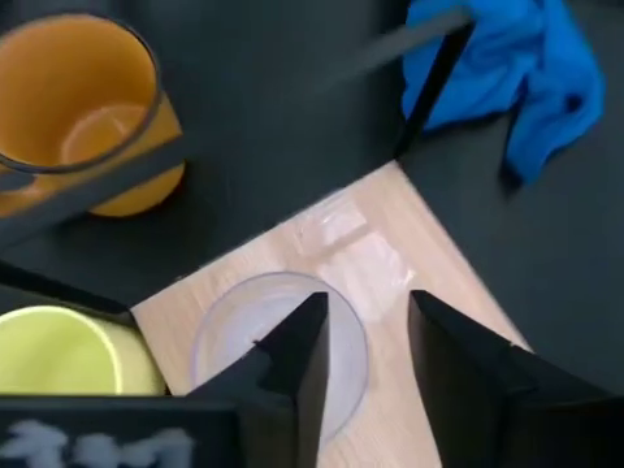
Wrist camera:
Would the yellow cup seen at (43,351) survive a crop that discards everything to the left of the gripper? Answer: No.
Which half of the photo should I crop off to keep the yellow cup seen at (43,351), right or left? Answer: Right.
